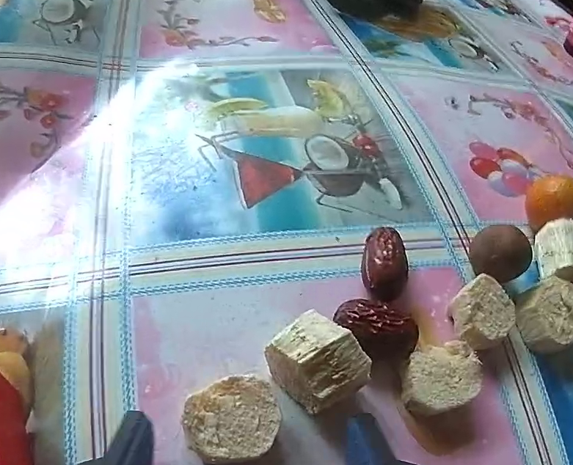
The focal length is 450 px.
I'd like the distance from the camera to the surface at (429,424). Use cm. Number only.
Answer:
13.4
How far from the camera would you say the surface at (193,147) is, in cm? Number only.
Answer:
20.4
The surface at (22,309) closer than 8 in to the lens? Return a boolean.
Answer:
true
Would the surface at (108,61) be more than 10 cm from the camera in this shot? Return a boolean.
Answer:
true
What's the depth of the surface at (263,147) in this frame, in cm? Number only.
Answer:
20.9
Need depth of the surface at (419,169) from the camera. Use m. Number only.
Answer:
0.213
